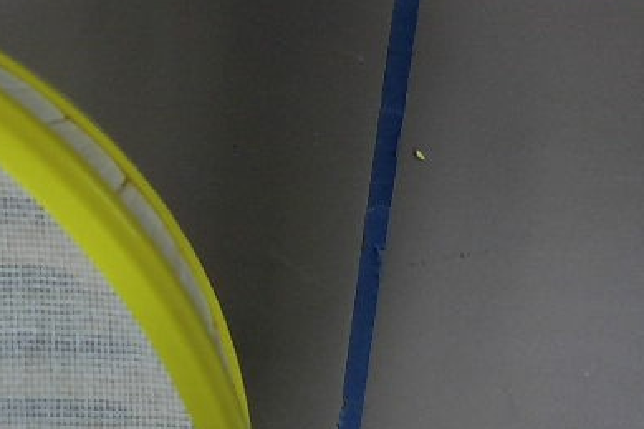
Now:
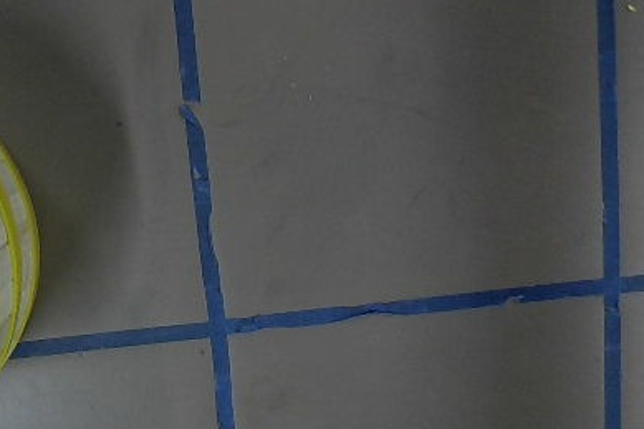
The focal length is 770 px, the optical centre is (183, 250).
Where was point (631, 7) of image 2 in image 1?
[420, 154]
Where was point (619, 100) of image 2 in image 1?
[385, 271]
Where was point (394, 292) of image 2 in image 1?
out of view
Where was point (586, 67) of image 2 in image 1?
[349, 219]
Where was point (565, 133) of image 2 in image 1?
[307, 299]
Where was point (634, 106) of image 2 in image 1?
[404, 283]
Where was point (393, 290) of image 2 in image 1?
out of view
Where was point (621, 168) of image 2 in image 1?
[373, 358]
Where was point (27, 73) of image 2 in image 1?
out of view
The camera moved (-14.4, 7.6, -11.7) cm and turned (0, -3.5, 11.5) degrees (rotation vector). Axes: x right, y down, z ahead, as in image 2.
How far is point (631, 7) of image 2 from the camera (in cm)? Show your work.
In image 1: (420, 154)
Lens distortion: small
With the camera's turn undone = (420, 154) rotated by (0, 3.5, -11.5) degrees = (448, 101)
Disparity in x = 448 − 631 = -183 px
Pixels from centre = 448 − 183 = 265 px
Depth = (focal length × move right − pixels from centre × move ahead) / disparity = (770 × (-14.4) − 265 × (-11.7)) / (-183) = (-11088 − (-3100.5)) / (-183) = -7987.5 / (-183) = 43.6 cm
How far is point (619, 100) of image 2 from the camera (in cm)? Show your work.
In image 1: (385, 271)
Lens distortion: small
With the camera's turn undone = (385, 271) rotated by (0, 3.5, -11.5) degrees = (436, 225)
Disparity in x = 436 − 619 = -183 px
Pixels from centre = 436 − 183 = 253 px
Depth = (focal length × move right − pixels from centre × move ahead) / disparity = (770 × (-14.4) − 253 × (-11.7)) / (-183) = (-11088 − (-2960.1)) / (-183) = -8127.9 / (-183) = 44.4 cm
